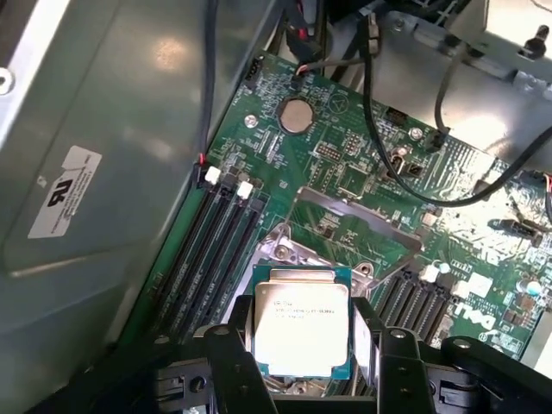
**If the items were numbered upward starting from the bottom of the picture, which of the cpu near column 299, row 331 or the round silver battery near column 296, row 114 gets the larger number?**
the round silver battery

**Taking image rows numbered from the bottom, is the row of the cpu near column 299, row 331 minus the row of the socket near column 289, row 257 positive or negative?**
negative

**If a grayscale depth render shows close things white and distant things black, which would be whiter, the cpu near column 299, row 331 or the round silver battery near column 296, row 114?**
the cpu

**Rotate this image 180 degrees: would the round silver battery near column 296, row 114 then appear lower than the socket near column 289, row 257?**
yes

